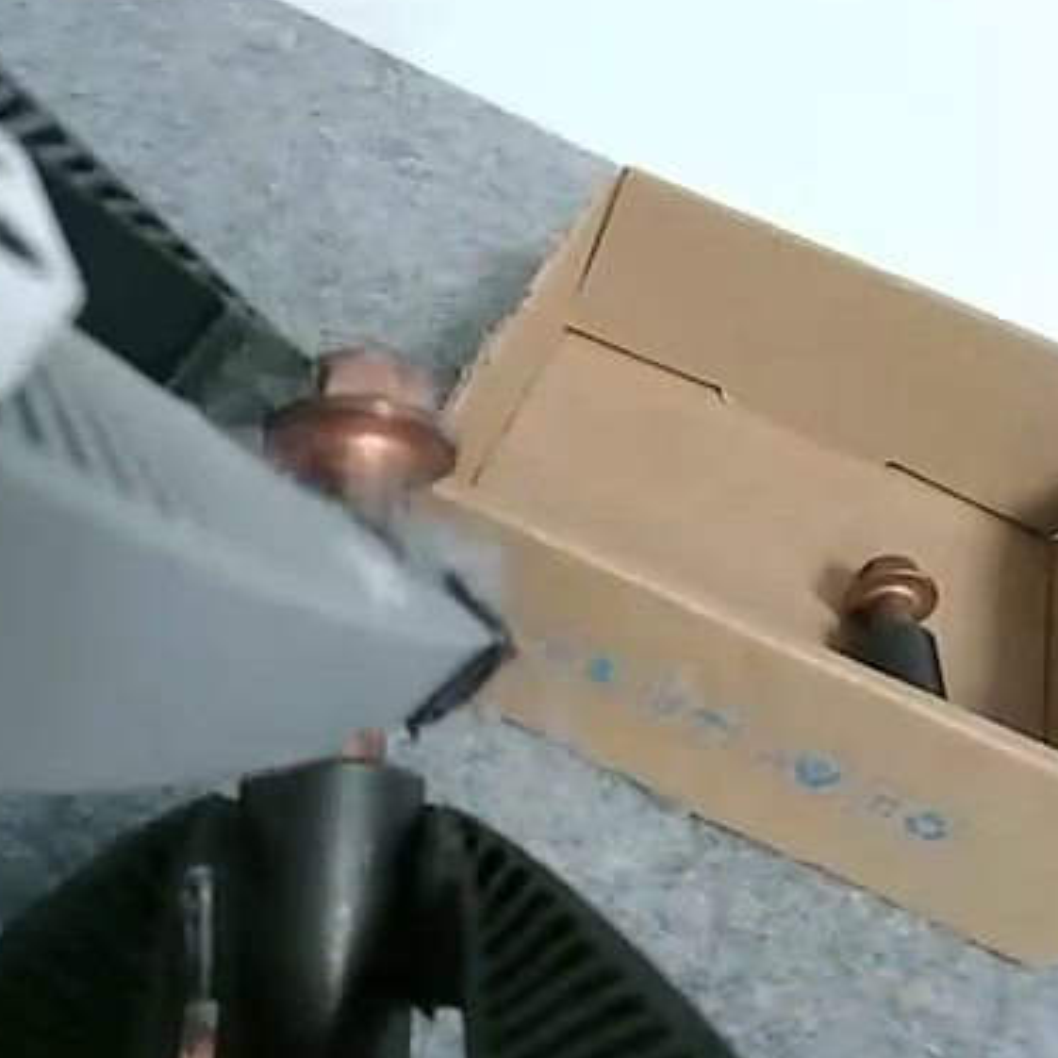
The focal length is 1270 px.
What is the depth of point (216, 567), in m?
0.076
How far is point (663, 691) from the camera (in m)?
0.243
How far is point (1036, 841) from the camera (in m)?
0.224
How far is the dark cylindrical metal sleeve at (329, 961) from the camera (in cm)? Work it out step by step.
Real span ≈ 1.6 cm
Edges: (219, 956), (391, 964)
Span in the image = sqrt((391 - 219)^2 + (964 - 956)^2) = 172 px
Depth = focal length * real span / span in the image = 1270 * 1.6 / 172 = 11.8 cm
